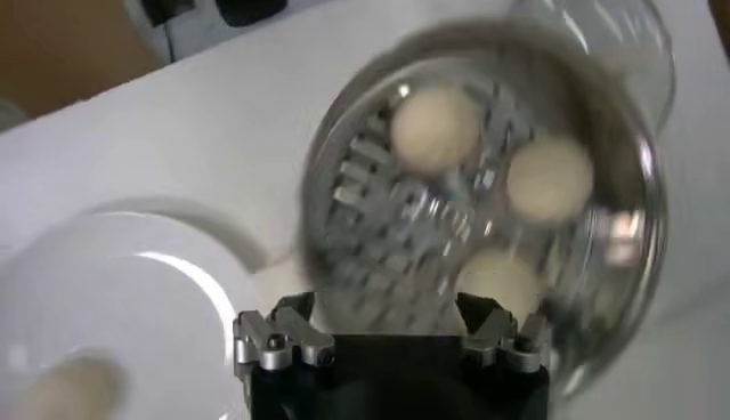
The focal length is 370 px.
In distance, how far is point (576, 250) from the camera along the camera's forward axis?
14.31 inches

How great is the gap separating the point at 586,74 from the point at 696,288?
47.9 centimetres

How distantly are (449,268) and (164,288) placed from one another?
32.7cm

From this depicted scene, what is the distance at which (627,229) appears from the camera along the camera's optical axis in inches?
12.77

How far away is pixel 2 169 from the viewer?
0.410 metres

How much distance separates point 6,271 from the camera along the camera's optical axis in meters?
0.406

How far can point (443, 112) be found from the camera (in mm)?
300

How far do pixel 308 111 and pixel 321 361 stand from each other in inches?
14.63

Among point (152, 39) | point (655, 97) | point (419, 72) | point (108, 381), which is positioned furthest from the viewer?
point (152, 39)

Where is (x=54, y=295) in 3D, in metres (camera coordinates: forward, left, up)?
(0.414, 0.353, -0.093)

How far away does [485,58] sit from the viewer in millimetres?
325

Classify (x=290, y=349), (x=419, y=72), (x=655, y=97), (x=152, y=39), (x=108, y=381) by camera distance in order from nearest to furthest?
(x=290, y=349) → (x=419, y=72) → (x=108, y=381) → (x=655, y=97) → (x=152, y=39)

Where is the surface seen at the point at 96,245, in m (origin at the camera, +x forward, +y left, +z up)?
(0.418, 0.308, -0.039)

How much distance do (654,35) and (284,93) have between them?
0.537 m

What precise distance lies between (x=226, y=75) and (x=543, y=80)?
1.148ft

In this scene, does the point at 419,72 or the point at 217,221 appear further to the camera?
the point at 217,221

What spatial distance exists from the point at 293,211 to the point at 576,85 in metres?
0.325

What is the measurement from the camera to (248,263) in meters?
0.452

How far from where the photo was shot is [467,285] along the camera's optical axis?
0.326 meters

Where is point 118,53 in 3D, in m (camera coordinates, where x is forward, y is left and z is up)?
(1.005, 0.683, 0.430)

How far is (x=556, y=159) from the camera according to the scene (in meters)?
0.323

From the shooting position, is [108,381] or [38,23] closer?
[108,381]

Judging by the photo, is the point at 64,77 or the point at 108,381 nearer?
the point at 108,381
